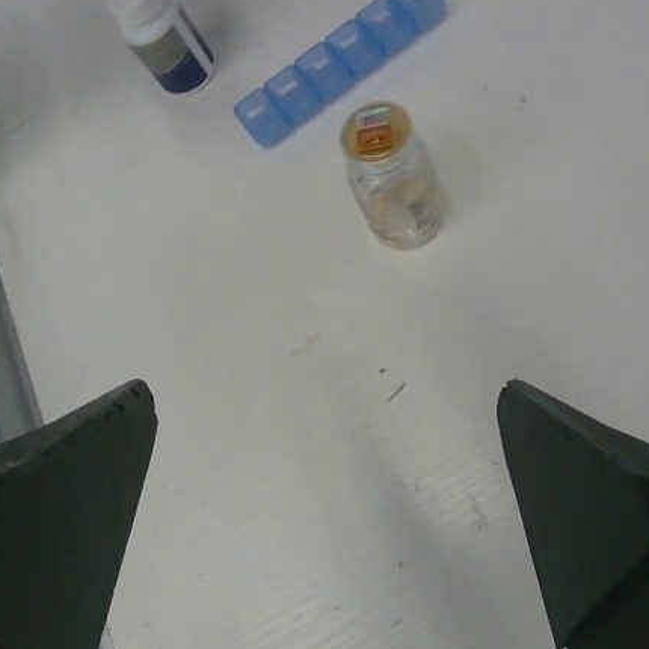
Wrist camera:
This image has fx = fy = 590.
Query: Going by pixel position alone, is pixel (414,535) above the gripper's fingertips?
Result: No.
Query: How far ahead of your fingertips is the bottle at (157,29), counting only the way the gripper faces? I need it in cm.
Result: About 35.6 cm.
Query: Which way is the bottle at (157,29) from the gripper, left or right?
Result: Left.
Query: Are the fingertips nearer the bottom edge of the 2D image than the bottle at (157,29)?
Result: Yes.
